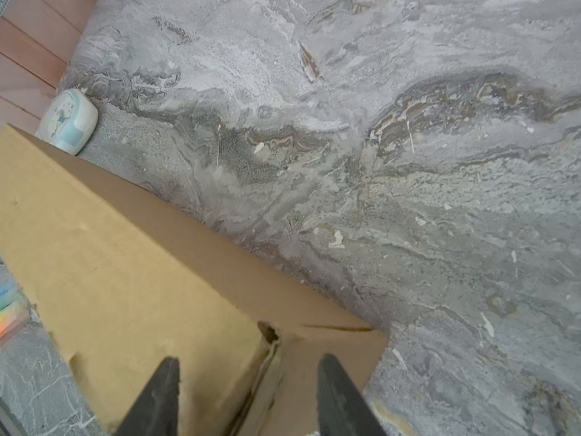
The box at (111, 239) sits 85mm from the gripper's fingertips.
